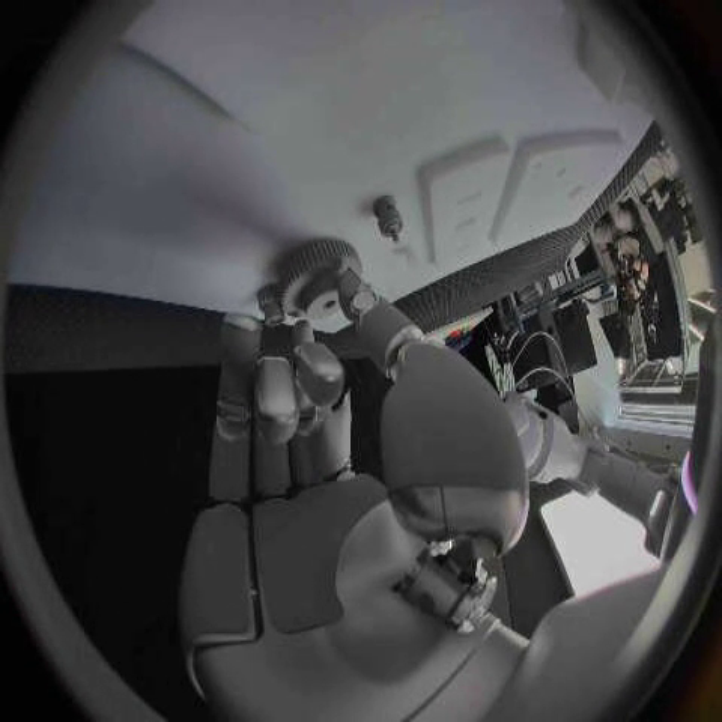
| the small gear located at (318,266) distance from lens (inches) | 4.4 |
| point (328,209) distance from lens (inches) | 3.7 |
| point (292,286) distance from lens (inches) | 4.5 |
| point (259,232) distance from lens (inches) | 3.5 |
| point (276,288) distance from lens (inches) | 5.4 |
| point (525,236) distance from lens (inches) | 6.7 |
